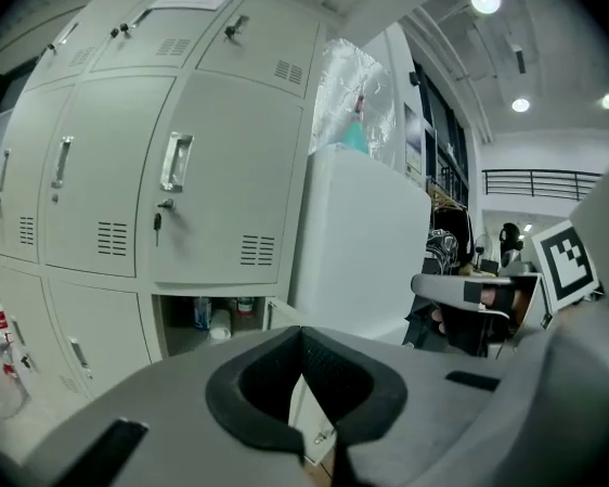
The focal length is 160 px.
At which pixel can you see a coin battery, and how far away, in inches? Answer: I can't see the coin battery here.
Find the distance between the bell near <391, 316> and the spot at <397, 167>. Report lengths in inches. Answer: I can't find the bell in this picture.
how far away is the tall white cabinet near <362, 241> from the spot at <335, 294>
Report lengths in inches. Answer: around 5.6 inches
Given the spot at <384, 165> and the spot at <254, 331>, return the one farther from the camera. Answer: the spot at <254, 331>
